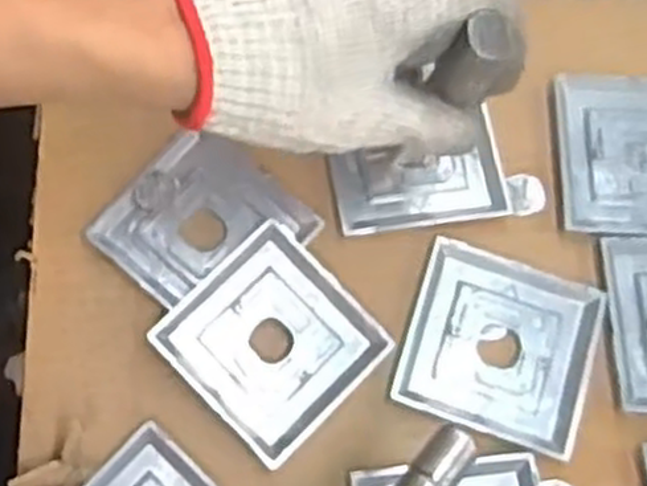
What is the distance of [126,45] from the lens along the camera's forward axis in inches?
15.51

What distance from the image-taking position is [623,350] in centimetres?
52.8

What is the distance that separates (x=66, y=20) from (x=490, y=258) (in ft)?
0.841

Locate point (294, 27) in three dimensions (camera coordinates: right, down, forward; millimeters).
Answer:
(-14, -90, 411)

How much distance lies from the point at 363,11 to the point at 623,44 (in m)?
0.226

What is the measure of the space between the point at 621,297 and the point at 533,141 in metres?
0.093

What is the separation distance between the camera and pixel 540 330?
1.716 ft

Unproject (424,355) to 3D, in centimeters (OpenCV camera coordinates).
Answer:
(4.7, 5.7, 50.8)

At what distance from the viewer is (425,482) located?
0.407 meters

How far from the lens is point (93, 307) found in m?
0.485

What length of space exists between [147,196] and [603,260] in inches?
9.42

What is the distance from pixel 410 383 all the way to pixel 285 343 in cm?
6.5

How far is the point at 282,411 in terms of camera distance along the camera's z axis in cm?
48.3

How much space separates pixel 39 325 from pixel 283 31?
192mm

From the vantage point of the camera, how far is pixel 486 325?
1.701ft

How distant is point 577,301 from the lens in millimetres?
532

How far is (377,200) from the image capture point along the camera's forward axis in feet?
1.737

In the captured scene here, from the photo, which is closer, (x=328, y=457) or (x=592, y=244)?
(x=328, y=457)

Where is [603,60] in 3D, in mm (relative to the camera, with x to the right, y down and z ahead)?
(149, -101, 578)
